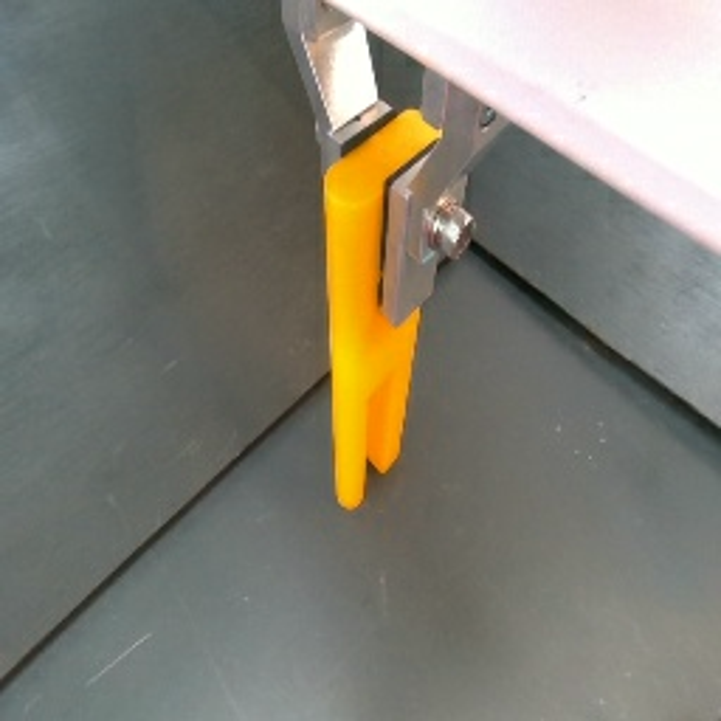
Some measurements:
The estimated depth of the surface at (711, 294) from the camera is 24.1 cm.
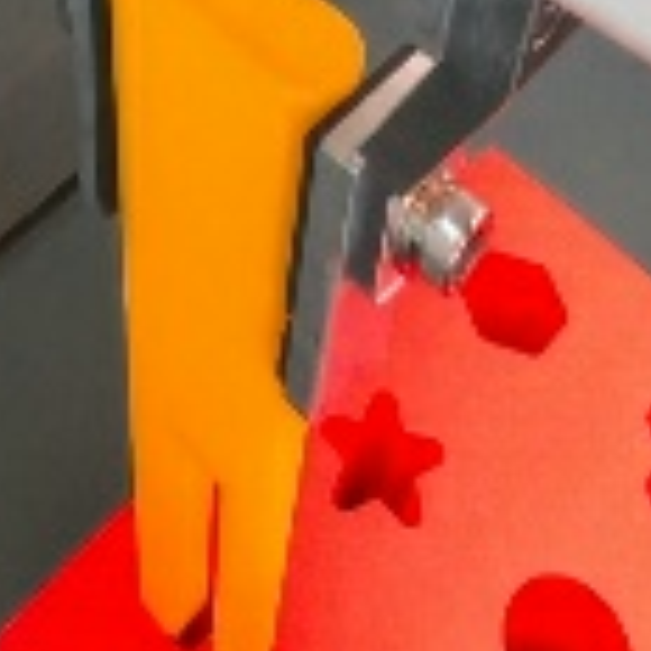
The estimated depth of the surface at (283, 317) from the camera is 13.5 cm.
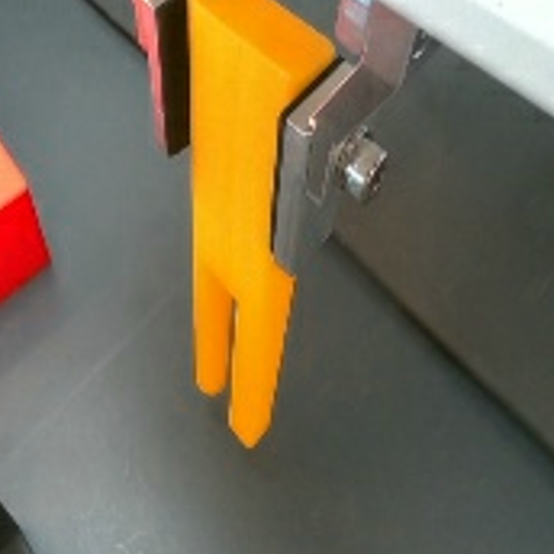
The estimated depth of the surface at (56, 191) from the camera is 31.2 cm.
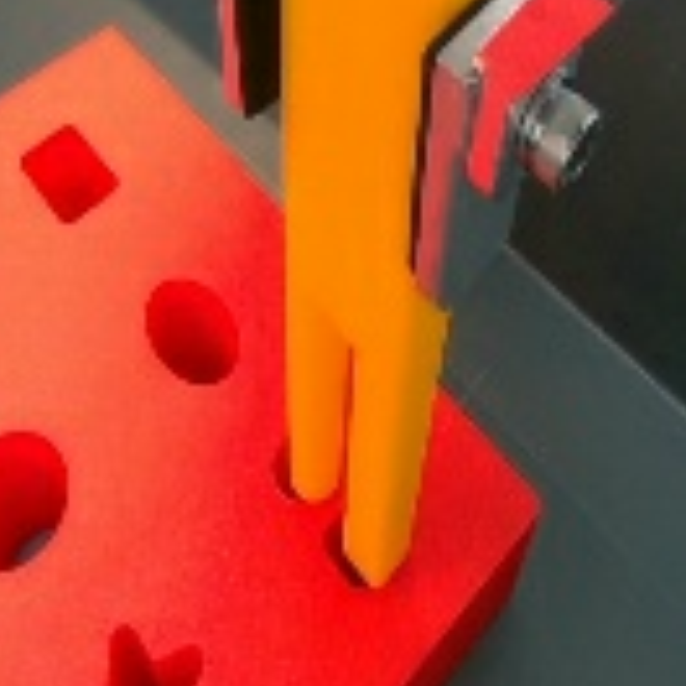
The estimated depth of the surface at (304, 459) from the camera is 22.5 cm.
